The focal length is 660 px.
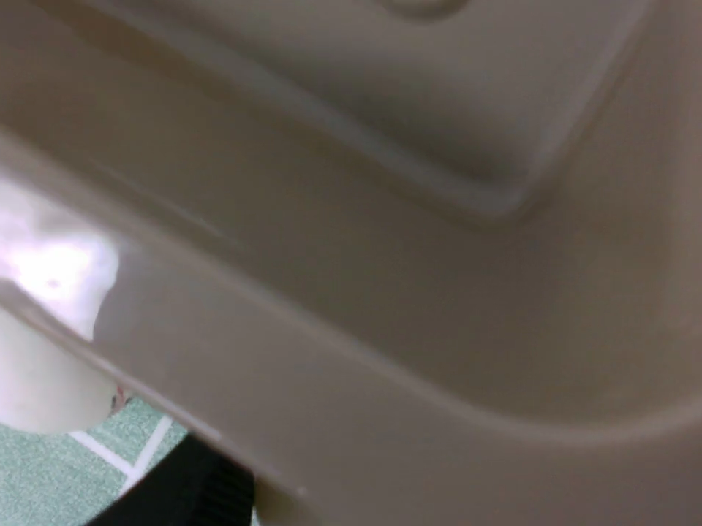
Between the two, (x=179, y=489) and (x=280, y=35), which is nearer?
(x=179, y=489)

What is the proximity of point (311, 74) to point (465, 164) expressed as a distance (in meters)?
0.044

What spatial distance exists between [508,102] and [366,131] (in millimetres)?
35

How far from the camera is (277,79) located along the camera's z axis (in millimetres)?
168

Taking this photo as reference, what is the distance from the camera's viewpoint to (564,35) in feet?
0.518

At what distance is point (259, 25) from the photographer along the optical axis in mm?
167

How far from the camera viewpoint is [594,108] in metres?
0.161

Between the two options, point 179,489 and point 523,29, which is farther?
point 523,29

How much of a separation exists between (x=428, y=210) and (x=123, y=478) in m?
0.101

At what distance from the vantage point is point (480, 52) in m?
0.161

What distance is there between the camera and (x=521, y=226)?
0.532ft

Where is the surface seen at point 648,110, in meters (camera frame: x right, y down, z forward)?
(0.069, -0.035, 0.156)

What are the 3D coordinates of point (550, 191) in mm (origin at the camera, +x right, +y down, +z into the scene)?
(48, -17, 162)

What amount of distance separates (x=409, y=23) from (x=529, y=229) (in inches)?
2.28

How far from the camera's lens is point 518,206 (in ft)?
0.535

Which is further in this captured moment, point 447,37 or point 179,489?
point 447,37

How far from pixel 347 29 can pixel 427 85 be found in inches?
0.95

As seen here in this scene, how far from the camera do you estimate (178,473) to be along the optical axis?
0.086 meters

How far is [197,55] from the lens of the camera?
168 mm

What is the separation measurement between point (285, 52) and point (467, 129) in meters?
0.049

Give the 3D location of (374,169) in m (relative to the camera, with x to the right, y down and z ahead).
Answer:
(0.006, -0.023, 0.163)
